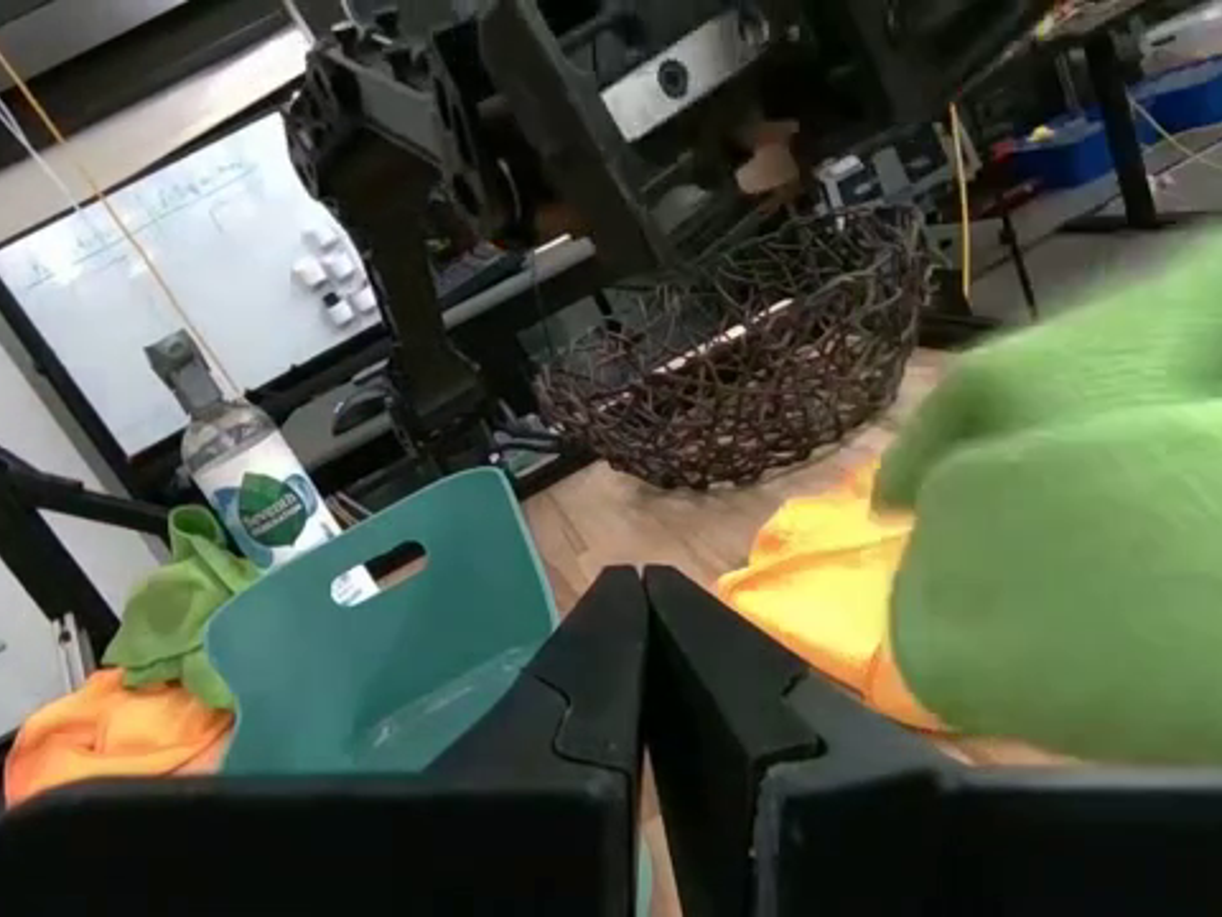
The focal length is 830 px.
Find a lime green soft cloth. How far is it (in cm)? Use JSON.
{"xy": [174, 602], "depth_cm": 62.1}
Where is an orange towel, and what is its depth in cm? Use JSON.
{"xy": [110, 729], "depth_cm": 62.6}
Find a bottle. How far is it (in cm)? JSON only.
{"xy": [245, 469], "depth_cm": 62.7}
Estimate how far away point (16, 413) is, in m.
3.140
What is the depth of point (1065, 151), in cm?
375.3
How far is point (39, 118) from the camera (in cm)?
315.1
